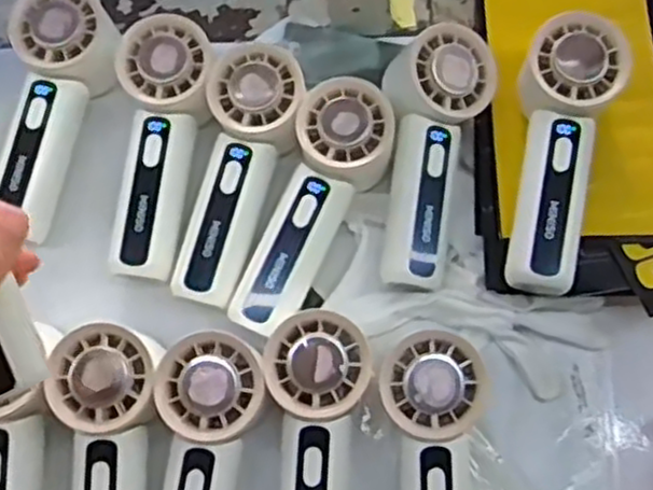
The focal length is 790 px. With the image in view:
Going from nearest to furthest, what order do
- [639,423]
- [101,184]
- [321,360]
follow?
[321,360] < [639,423] < [101,184]

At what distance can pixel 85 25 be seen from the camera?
0.499 metres

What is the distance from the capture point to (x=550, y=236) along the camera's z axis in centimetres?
43.5

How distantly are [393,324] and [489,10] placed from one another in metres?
0.214

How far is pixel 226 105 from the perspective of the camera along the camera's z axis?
19.03 inches

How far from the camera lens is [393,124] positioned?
47.4cm

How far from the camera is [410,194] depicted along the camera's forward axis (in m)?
0.471

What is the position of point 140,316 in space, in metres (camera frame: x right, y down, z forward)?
(-0.111, 0.043, 0.485)

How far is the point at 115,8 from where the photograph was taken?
22.40 inches

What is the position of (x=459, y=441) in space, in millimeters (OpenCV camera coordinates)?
(73, 107, 427)

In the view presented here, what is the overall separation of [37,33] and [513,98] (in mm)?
292

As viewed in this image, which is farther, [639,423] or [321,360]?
[639,423]

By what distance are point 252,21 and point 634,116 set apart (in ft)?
0.865

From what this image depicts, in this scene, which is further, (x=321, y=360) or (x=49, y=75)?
(x=49, y=75)

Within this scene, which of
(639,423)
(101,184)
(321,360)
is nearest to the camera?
(321,360)

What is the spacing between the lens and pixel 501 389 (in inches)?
18.34

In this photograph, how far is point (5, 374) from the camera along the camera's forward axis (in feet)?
1.095

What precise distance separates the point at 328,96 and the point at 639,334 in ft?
0.792

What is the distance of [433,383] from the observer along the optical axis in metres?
0.419

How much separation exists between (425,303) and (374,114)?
11.6cm

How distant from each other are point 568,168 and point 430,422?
0.530 feet

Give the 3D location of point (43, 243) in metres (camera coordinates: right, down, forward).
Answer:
(-0.174, 0.000, 0.506)
